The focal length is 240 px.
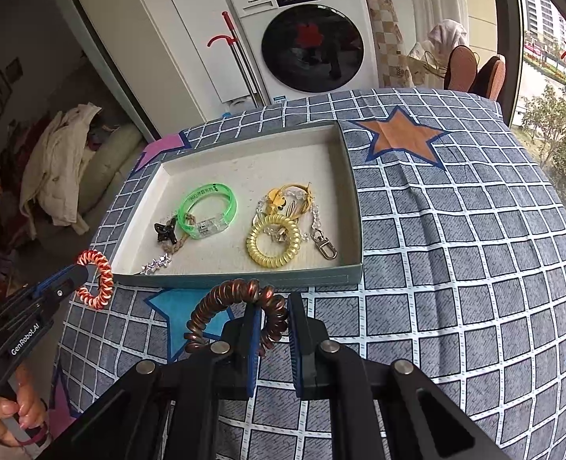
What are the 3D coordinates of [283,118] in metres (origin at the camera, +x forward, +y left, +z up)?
(0.391, -0.003, 0.193)

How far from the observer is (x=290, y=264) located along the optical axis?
0.741 feet

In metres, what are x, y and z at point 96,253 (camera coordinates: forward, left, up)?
(0.171, 0.166, -0.020)

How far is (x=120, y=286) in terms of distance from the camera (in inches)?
10.53

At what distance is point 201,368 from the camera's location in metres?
0.06

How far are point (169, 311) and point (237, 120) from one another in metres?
0.36

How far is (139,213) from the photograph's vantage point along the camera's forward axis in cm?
31.2

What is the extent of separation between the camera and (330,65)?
1.00 metres

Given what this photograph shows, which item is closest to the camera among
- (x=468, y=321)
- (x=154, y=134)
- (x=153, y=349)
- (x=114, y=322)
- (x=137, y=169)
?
(x=468, y=321)

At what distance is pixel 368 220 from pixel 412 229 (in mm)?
46

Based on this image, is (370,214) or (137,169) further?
(137,169)

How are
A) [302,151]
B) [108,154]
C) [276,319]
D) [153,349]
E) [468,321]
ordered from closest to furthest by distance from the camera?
1. [276,319]
2. [468,321]
3. [153,349]
4. [302,151]
5. [108,154]

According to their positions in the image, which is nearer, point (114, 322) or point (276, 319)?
point (276, 319)

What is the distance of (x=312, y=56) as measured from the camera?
38.00 inches

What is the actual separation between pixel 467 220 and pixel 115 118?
1430mm

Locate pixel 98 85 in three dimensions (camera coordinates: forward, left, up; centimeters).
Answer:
(79.6, 91.1, 74.6)

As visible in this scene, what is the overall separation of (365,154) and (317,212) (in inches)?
4.56

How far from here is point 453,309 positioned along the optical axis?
15.8 cm

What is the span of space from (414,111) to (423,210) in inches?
8.64

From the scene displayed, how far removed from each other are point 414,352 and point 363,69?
1.30 meters

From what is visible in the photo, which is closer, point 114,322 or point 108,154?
point 114,322

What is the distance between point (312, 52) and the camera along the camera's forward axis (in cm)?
94.7

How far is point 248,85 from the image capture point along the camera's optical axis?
0.95m
